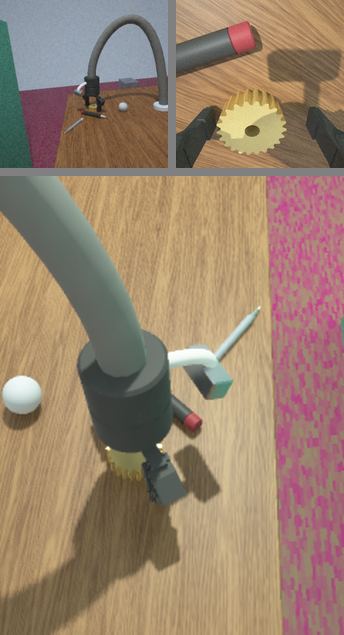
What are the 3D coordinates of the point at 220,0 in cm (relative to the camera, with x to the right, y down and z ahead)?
(-2.7, -5.7, 7.8)

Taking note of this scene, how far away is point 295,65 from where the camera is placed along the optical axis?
0.323ft

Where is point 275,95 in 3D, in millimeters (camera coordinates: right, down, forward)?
(15, 11, 109)

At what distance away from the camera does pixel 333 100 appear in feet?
0.38

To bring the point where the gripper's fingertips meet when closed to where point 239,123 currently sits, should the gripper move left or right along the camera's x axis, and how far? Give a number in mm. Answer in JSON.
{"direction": "left", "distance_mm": 18}

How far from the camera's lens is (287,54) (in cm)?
9.5

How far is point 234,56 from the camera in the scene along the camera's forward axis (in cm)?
9.3

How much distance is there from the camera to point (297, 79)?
10.4 cm

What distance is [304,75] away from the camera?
10.3 centimetres

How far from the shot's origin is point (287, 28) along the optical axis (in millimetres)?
87

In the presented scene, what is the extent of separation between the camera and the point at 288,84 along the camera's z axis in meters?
0.11

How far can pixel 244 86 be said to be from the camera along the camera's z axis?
10.4 centimetres

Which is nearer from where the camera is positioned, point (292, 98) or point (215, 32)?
point (215, 32)

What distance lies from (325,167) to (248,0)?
0.718 feet

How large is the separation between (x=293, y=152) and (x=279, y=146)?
0.02 meters

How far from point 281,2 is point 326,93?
0.09 m

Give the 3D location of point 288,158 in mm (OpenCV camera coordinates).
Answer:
(38, 97, 147)

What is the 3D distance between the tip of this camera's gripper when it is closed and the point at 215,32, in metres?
0.08

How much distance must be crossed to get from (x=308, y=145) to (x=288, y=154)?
0.03 metres

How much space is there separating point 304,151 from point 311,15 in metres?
0.15

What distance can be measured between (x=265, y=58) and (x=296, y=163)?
0.482 ft

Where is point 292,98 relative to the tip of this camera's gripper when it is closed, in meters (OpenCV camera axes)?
(0.030, -0.017, 0.002)
